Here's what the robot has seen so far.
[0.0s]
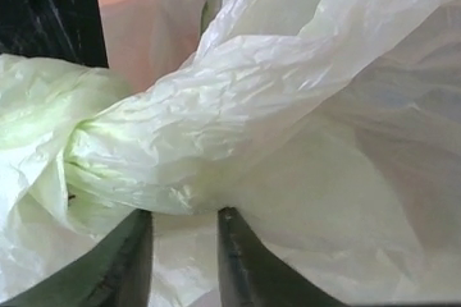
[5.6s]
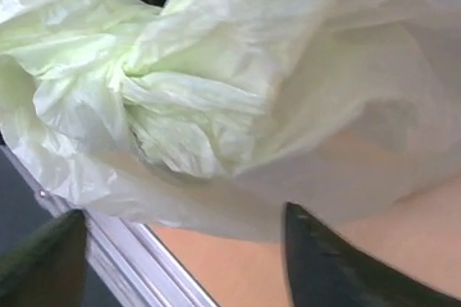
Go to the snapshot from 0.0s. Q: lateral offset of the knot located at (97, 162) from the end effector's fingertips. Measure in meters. left: 0.022 m
